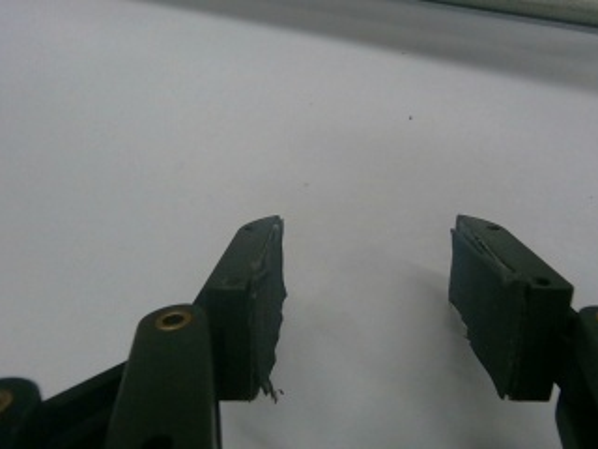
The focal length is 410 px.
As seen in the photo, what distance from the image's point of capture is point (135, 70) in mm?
204

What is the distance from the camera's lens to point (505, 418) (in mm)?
94

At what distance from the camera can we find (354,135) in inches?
6.06

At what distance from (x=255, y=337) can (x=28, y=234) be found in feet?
0.413

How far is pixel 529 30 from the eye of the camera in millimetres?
169

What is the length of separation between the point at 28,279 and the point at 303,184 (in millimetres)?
98

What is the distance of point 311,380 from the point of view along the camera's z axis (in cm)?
10.8

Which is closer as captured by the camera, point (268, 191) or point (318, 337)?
point (318, 337)

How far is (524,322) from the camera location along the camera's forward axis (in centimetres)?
6.4

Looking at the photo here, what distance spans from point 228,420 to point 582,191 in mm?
125

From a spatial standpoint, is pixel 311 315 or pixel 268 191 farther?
pixel 268 191

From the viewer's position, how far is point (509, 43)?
16.7 cm

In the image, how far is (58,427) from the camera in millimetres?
60

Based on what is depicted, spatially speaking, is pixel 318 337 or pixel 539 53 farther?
pixel 539 53

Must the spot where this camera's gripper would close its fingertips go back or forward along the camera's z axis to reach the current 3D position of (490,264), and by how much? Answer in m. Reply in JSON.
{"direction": "back", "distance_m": 0.038}

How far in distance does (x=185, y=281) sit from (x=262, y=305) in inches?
2.50

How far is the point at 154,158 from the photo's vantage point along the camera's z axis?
16.7 cm

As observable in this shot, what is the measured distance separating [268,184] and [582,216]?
10.4 centimetres

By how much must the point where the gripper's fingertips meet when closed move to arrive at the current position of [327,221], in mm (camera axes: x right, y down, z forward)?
(-9, -7, 23)

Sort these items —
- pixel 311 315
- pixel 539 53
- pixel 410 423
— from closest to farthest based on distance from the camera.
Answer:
1. pixel 410 423
2. pixel 311 315
3. pixel 539 53

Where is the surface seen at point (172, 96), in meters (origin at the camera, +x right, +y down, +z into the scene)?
(-0.056, -0.058, 0.188)

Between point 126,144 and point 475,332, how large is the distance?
0.153 meters

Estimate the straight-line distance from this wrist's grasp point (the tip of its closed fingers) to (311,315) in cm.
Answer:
2.6

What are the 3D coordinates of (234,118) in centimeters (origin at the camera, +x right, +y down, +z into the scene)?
(-2.6, -4.4, 17.2)

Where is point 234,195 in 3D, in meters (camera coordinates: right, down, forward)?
(-0.023, -0.010, 0.148)

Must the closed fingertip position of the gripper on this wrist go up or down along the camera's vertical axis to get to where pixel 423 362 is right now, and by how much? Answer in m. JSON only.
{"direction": "down", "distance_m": 0.030}

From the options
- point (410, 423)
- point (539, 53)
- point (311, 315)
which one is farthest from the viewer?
point (539, 53)
